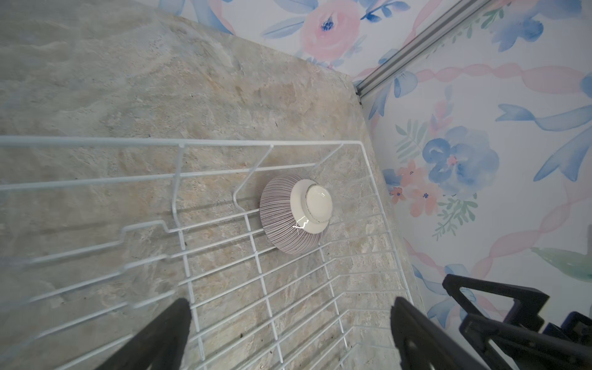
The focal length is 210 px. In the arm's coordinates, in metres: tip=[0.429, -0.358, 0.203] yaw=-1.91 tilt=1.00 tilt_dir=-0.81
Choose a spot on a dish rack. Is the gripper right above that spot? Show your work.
Dish rack: at (313, 301)
Spot straight below the gripper: (194, 291)
Gap right in the picture ≈ 0.178 m
Gap up in the picture ≈ -0.020 m
Picture right, in the arm's axes = (cos(yaw), sin(yaw)) = (cos(-1.91), sin(-1.91)) = (-0.333, -0.943)
Picture up, in the arm's axes = (-sin(yaw), cos(yaw)) = (0.943, -0.333)
Move = gap right · picture right + gap up · picture up = 0.178 · (-0.333, -0.943) + (-0.020) · (0.943, -0.333) = (-0.078, -0.161) m
New position = tip + move = (0.429, -0.358) + (-0.078, -0.161) = (0.351, -0.519) m
Distance to move = √((-0.078)² + (-0.161)²) = 0.179 m
Lined up (within 0.02 m)? 0.179 ≥ 0.02, so no
